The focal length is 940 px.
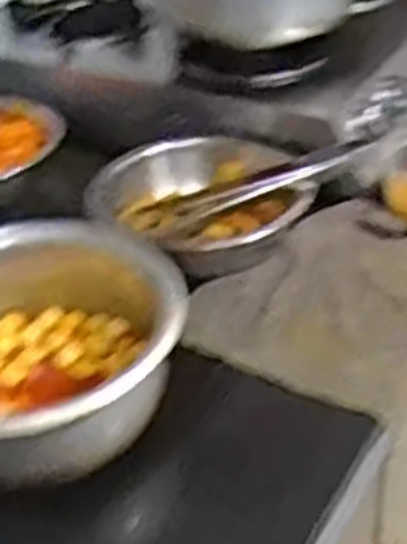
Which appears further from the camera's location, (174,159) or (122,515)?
(174,159)

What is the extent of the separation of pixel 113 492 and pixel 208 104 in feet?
1.65

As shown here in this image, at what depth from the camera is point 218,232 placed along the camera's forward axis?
3.519 ft

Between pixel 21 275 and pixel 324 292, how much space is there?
318 mm

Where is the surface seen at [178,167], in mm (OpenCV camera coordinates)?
(-30, -124, 1141)

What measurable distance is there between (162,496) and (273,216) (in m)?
0.34

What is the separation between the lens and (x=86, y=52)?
1.29 meters

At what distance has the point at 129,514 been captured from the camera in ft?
3.19

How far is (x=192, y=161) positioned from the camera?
1139 millimetres

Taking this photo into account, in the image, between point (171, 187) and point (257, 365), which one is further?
point (171, 187)

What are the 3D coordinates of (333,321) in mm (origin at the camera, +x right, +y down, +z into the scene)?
(134, 52, 964)

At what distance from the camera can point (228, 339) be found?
3.107ft

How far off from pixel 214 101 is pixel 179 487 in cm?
48.5

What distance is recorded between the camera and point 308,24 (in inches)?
44.67

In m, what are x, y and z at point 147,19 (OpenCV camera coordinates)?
(-0.077, -0.350, 1.340)

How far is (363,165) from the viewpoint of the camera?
3.640ft

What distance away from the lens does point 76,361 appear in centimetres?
88.0

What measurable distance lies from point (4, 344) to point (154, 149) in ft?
1.08

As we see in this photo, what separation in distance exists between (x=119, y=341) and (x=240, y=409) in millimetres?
149

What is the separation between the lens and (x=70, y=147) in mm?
1280

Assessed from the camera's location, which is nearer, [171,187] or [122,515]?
[122,515]
